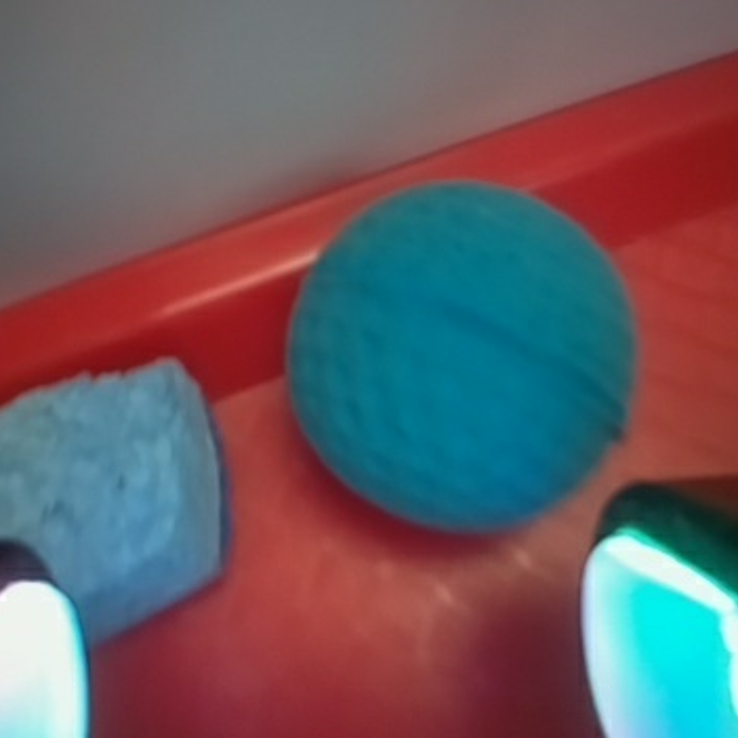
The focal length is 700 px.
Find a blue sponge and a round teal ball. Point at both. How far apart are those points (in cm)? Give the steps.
Blue sponge: at (62, 482), depth ≈ 8.1 cm
Round teal ball: at (463, 356), depth ≈ 7.0 cm
Gap in the image plane ≈ 4.8 cm
Depth gap = 8.1 - 7.0 = 1.1 cm
Total distance = sqrt(gap in the image plane^2 + depth gap^2) = sqrt(4.8^2 + 1.1^2) = 4.9 cm
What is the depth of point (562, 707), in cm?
8.7
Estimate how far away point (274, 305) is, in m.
0.098
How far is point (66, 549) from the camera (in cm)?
7.9
